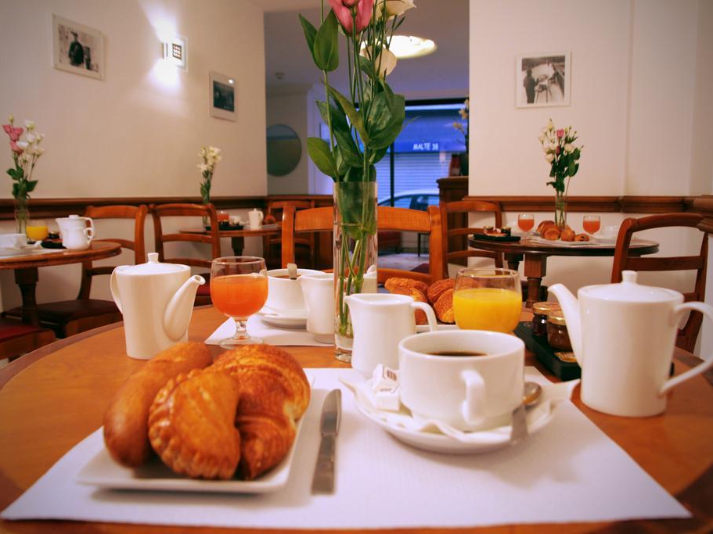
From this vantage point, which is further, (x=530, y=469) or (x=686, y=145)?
(x=686, y=145)

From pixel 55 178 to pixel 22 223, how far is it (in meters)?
0.93

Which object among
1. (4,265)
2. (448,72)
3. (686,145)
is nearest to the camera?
(4,265)

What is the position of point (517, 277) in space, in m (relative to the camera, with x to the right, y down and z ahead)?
(0.26, 0.02, 0.83)

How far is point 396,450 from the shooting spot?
0.51m

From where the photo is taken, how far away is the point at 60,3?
3.19 m

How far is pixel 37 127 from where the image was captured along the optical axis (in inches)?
123

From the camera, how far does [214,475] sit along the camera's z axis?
417 mm

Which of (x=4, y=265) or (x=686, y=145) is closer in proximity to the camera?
(x=4, y=265)

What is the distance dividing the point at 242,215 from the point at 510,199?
274 centimetres

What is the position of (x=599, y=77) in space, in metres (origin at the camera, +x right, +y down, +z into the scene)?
(1.76, -1.37, 3.69)

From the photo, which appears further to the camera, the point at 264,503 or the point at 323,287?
the point at 323,287

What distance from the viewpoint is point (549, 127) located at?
114 inches

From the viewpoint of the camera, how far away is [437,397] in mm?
485

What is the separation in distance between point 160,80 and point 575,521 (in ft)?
14.5

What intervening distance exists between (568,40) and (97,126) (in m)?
3.38

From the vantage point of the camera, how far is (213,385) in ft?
1.47

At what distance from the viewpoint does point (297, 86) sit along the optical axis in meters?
8.95

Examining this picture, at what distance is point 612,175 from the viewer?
12.3 ft

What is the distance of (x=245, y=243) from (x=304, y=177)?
4.35m

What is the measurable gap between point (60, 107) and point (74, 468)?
134 inches

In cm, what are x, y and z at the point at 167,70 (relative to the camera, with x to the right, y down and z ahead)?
(-153, -158, 417)

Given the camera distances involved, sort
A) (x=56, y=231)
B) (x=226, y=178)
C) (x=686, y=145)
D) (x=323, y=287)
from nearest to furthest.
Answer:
1. (x=323, y=287)
2. (x=56, y=231)
3. (x=686, y=145)
4. (x=226, y=178)
